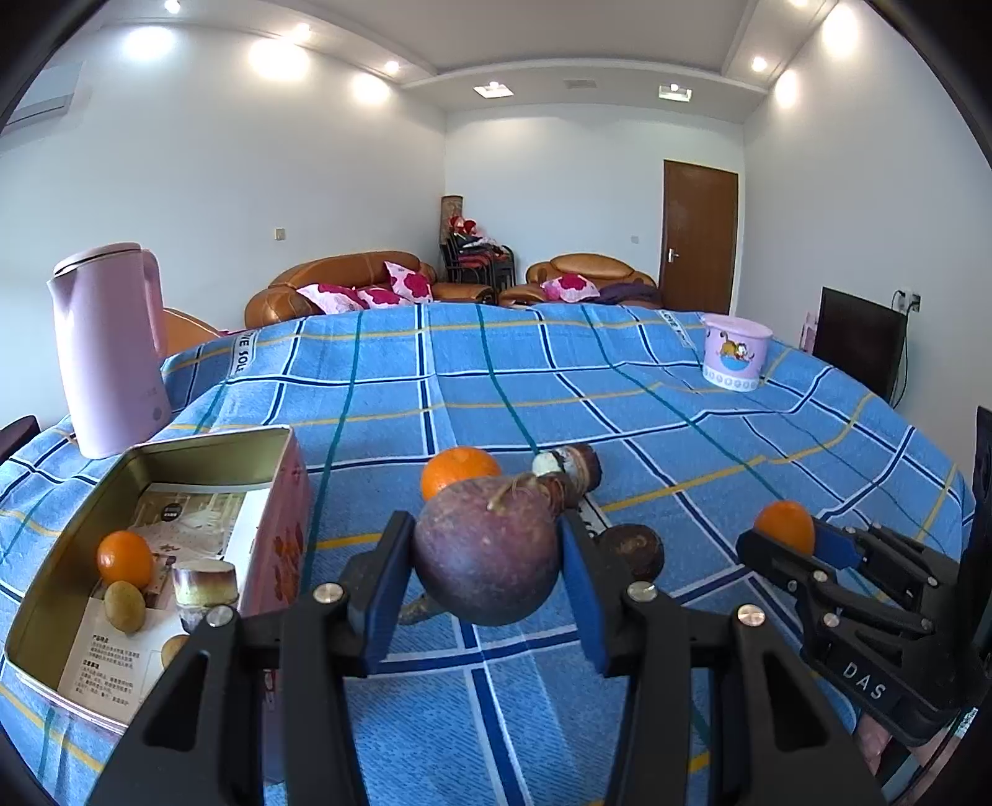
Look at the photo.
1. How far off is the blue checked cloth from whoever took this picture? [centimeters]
11.1 cm
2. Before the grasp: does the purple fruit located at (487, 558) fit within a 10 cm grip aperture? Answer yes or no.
yes
